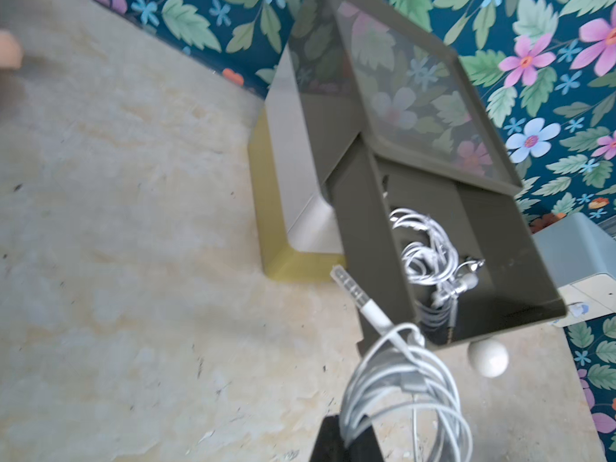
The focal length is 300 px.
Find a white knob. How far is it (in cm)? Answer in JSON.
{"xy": [487, 352], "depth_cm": 22.1}
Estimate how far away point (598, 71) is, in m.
0.47
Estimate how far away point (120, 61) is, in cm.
36.4
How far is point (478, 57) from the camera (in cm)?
45.3
